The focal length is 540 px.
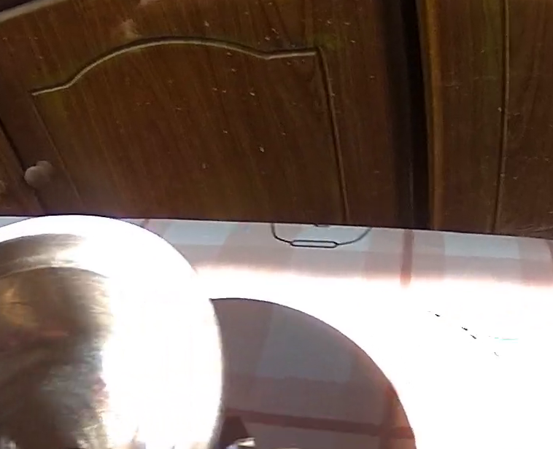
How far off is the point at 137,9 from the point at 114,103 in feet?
0.306

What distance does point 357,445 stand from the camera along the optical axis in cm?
16.6

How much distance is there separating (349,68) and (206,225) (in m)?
0.186

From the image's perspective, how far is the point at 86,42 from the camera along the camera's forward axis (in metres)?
0.408

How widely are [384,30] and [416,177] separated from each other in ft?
0.422

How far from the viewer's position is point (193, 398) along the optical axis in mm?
123

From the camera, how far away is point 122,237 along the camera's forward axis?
0.167 metres

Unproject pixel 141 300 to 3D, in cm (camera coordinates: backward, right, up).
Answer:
(-16.3, -4.2, -2.3)

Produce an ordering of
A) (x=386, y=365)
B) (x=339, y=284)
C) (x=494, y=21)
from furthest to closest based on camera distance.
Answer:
1. (x=494, y=21)
2. (x=339, y=284)
3. (x=386, y=365)

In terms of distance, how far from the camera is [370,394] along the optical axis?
0.179 meters

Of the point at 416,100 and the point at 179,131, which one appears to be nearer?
the point at 416,100

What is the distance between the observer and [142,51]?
0.407 meters

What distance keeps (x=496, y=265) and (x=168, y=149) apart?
0.324 metres

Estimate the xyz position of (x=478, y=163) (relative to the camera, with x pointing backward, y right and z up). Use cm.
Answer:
(-39.6, 15.5, 5.0)

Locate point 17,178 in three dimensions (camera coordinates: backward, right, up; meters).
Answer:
(-0.515, -0.262, 0.054)

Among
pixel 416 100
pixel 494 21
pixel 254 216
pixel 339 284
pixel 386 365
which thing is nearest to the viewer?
pixel 386 365

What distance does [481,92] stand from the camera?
1.182 ft

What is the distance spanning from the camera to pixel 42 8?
391 mm

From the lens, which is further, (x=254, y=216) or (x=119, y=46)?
(x=254, y=216)

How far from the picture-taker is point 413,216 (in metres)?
0.460

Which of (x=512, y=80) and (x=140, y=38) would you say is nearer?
(x=512, y=80)

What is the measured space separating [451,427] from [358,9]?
0.285 metres

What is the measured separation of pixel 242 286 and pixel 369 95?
8.84 inches
